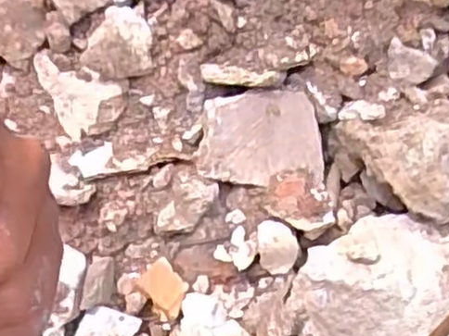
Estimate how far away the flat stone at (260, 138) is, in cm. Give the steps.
Opposite edges: (195, 159), (324, 159)
Physical size ≈ 14.6 cm
Apparent size = 324 - 195 = 129 px
Focal length ≈ 700 px
Distance = focal length × physical size / apparent size = 700 × 14.6 / 129 = 79.2 cm
